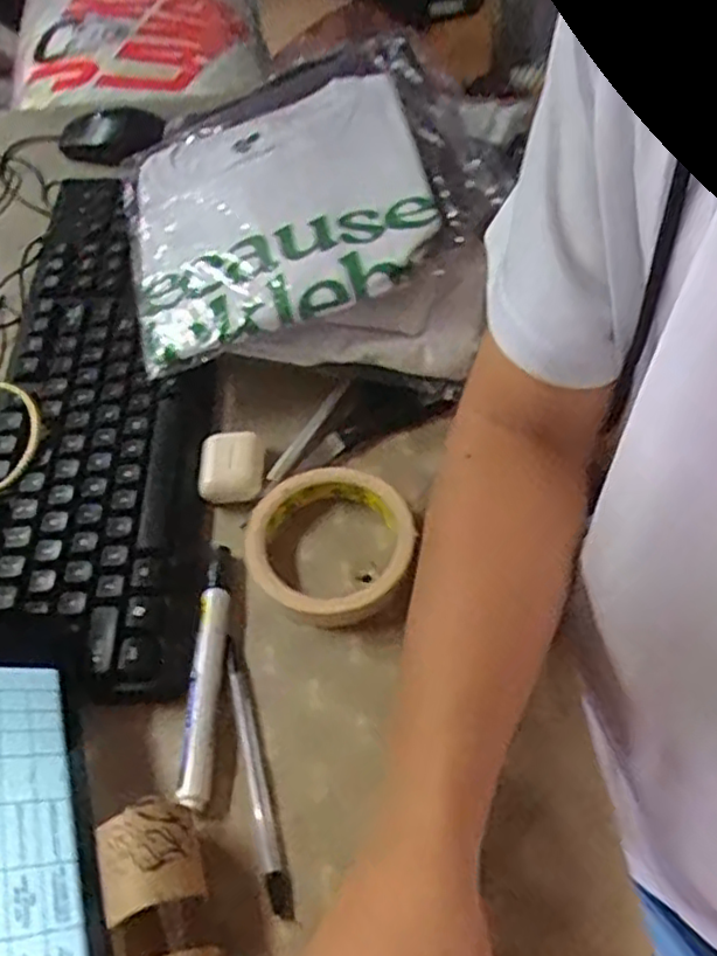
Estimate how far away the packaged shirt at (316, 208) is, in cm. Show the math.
Edges: (124, 194), (505, 194)
Physical size across the view ~ 27.0 cm
Apparent size = 505 - 124 = 381 px
Focal length ~ 750 px
Distance from the camera = focal length * physical size / apparent size = 750 * 27.0 / 381 = 53.1 cm
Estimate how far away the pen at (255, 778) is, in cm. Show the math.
Edges: (230, 636), (284, 921)
Physical size across the view ~ 14.2 cm
Apparent size = sqrt((284 - 230)**2 + (921 - 636)**2) = 290 px
Distance from the camera = focal length * physical size / apparent size = 750 * 14.2 / 290 = 36.7 cm
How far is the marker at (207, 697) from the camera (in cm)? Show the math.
Edges: (223, 547), (192, 810)
Physical size across the view ~ 14.0 cm
Apparent size = sqrt((223 - 192)**2 + (810 - 547)**2) = 265 px
Distance from the camera = focal length * physical size / apparent size = 750 * 14.0 / 265 = 39.6 cm
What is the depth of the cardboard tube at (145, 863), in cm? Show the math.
Edges: (141, 800), (159, 906)
Physical size across the view ~ 4.7 cm
Apparent size = sqrt((159 - 141)**2 + (906 - 800)**2) = 108 px
Distance from the camera = focal length * physical size / apparent size = 750 * 4.7 / 108 = 32.6 cm
